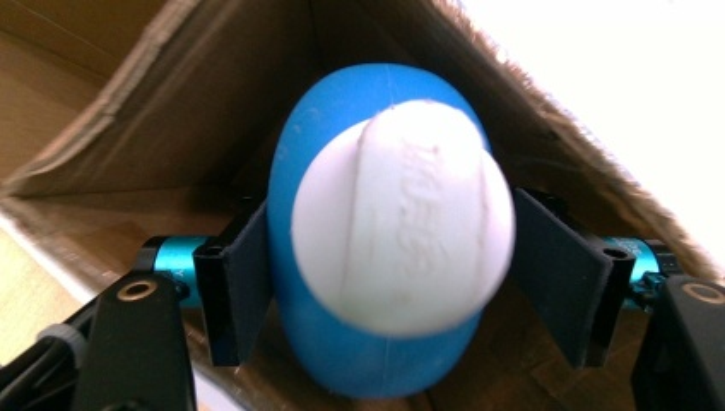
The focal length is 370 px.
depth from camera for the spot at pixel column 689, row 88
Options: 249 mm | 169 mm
249 mm

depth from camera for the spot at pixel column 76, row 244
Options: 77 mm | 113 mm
77 mm

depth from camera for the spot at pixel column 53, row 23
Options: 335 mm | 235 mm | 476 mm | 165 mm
165 mm

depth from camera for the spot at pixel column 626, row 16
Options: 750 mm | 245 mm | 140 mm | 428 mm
245 mm

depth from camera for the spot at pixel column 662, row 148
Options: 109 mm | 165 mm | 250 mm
250 mm

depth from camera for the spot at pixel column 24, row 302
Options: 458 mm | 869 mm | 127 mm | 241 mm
241 mm

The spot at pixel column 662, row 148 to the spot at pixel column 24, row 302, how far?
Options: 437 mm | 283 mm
437 mm

